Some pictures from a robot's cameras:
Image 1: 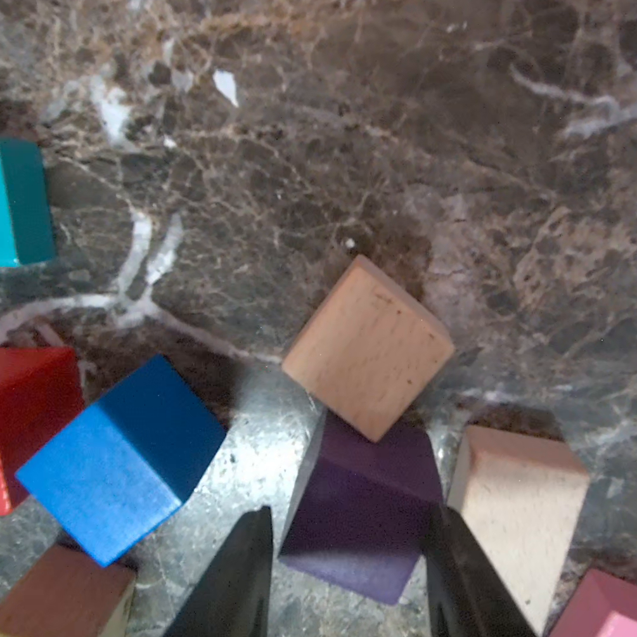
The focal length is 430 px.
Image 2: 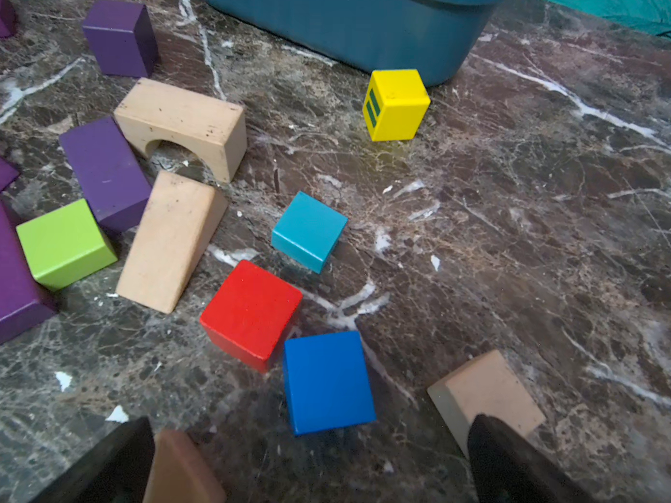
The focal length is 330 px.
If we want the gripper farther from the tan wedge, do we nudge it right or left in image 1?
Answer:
left
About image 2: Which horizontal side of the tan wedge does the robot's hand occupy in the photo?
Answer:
right
